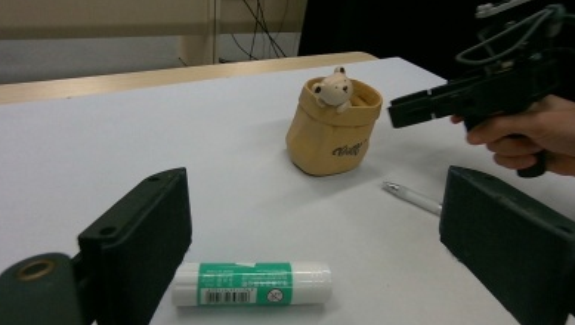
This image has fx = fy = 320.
- Give the depth of the surface at (53, 43) relative to the camera.
- Around 2038mm
- What is the distance between the surface at (123, 210) and the surface at (235, 49), measured point to point?
- Around 2369mm
- What's the distance to the surface at (475, 89) from the camera position?
- Around 269mm
- Straight-line distance, the surface at (475, 89) to the surface at (117, 173)?
- Around 316mm
- Need to know the nearer one: the surface at (194, 6) or the surface at (117, 173).
- The surface at (117, 173)
- Depth of the surface at (235, 49) from the viewer?
- Around 2273mm
